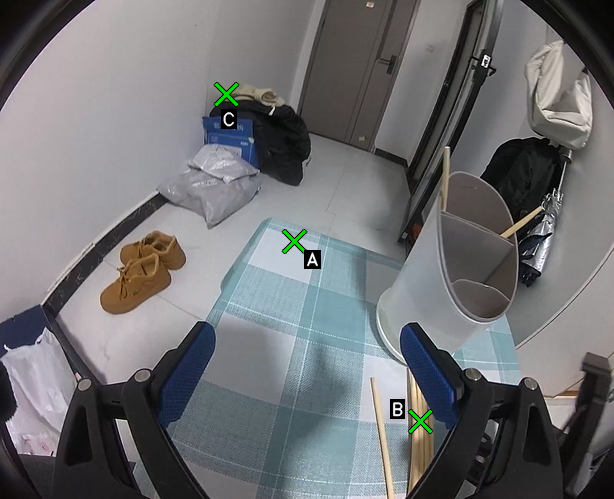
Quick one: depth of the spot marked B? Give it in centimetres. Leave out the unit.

16.9

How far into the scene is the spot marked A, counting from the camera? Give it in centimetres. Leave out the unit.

31.3

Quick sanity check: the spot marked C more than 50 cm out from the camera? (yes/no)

Yes

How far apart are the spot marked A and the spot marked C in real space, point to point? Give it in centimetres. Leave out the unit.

113.6

